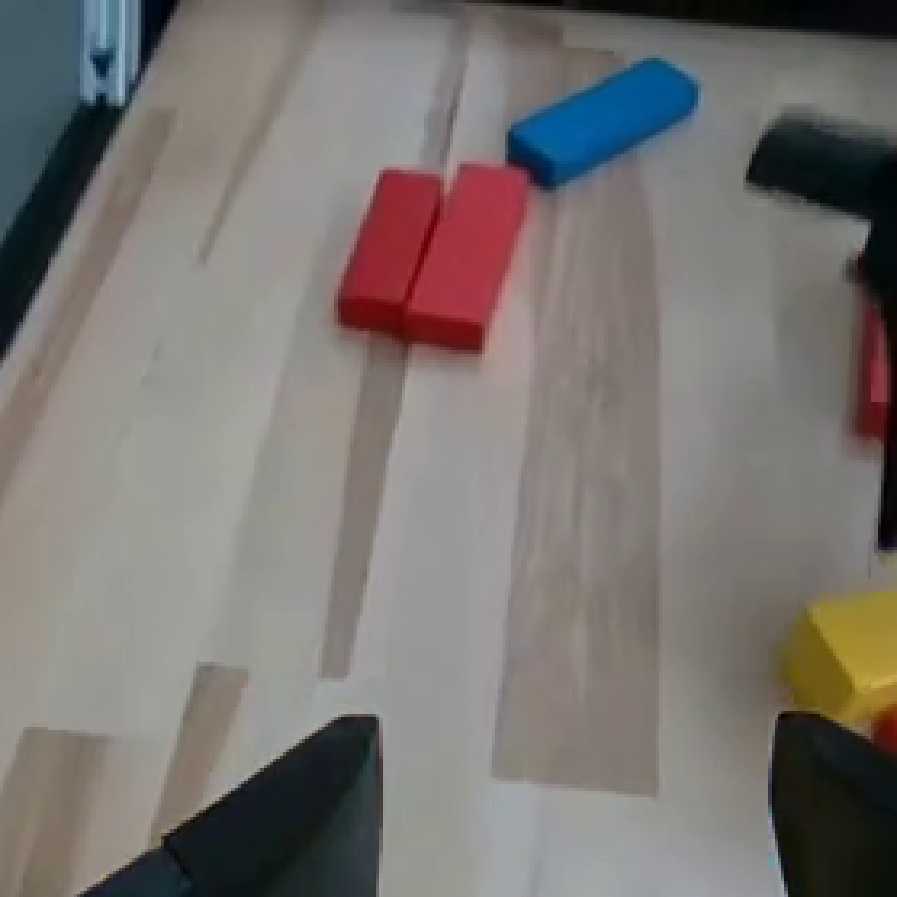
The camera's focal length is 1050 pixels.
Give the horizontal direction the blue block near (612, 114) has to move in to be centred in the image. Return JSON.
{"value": "left"}

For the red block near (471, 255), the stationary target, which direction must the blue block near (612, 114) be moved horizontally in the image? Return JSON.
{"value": "left"}

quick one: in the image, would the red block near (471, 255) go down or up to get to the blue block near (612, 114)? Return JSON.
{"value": "up"}

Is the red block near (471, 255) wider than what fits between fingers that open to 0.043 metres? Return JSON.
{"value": false}

